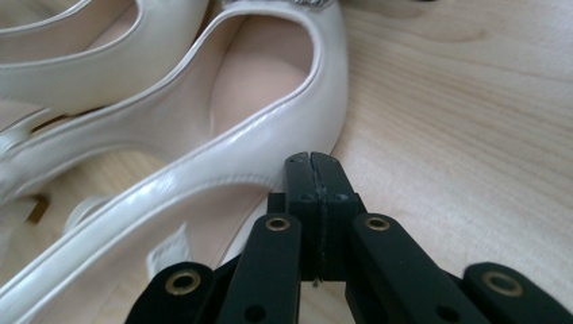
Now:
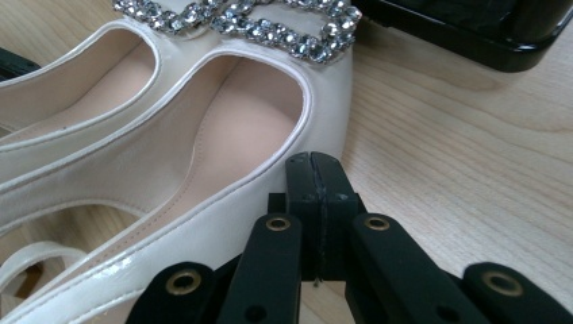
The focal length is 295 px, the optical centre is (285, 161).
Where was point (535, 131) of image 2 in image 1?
[449, 42]
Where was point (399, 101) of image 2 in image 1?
[344, 34]
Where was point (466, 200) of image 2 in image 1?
[397, 100]
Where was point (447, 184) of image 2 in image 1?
[382, 90]
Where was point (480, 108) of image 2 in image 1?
[407, 31]
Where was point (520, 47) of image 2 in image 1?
out of view
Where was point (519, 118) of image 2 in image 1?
[437, 34]
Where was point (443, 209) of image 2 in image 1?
[379, 109]
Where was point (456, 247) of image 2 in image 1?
[389, 136]
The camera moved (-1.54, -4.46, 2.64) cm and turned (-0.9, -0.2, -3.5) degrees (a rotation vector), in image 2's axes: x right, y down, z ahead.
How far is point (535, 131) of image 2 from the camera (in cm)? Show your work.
Match in image 1: (449, 42)
Lens distortion: small
With the camera's turn undone = (449, 42) rotated by (0.9, 0.2, 3.5) degrees = (459, 47)
Parallax in y = 47 - 131 = -84 px
Pixels from centre = 47 - 161 = -114 px
Depth = (focal length * move down - pixels from centre * move ahead) / parallax = (295 * (-4.46) - (-114) * 2.64) / (-84) = (-1315.7 - (-300.96)) / (-84) = -1014.74 / (-84) = 12.1 cm
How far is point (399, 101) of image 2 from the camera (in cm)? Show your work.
Match in image 1: (344, 34)
Lens distortion: small
With the camera's turn undone = (344, 34) rotated by (0.9, 0.2, 3.5) degrees = (353, 32)
Parallax in y = 32 - 101 = -69 px
Pixels from centre = 32 - 161 = -129 px
Depth = (focal length * move down - pixels from centre * move ahead) / parallax = (295 * (-4.46) - (-129) * 2.64) / (-69) = (-1315.7 - (-340.56)) / (-69) = -975.14 / (-69) = 14.1 cm
